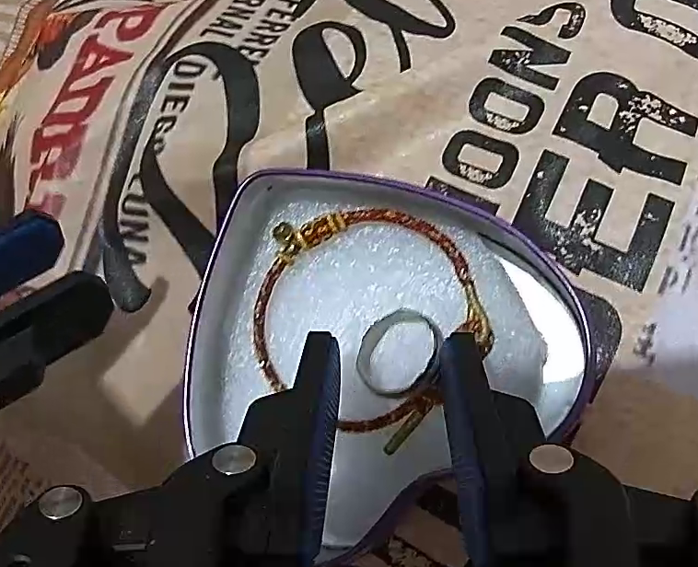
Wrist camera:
- distance camera to the spot at pixel (556,180): 15.0cm
- extra camera distance the spot at pixel (448,512) compared to the spot at pixel (198,541): 7.7cm
- the spot at pixel (685,369) depth: 12.9cm
- distance the spot at pixel (50,154) to the spot at pixel (111,362): 8.6cm
- camera depth of the spot at pixel (362,112): 16.9cm
